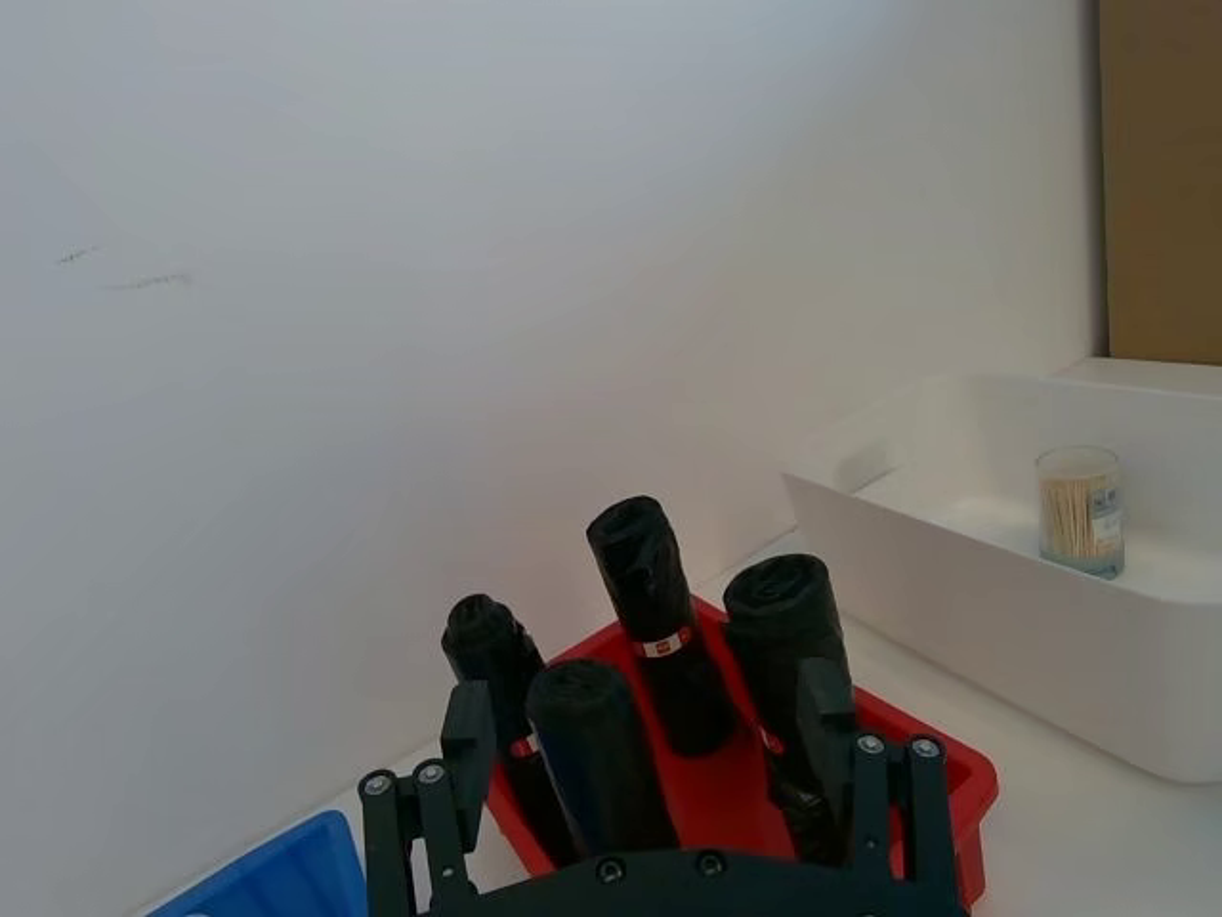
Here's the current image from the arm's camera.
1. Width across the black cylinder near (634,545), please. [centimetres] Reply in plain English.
3.9 centimetres
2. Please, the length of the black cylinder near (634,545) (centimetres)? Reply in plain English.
15.9 centimetres, roughly.
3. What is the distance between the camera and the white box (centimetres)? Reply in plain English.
Approximately 61.2 centimetres.
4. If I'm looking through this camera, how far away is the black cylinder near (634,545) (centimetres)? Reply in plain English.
It's roughly 39.5 centimetres from the lens.
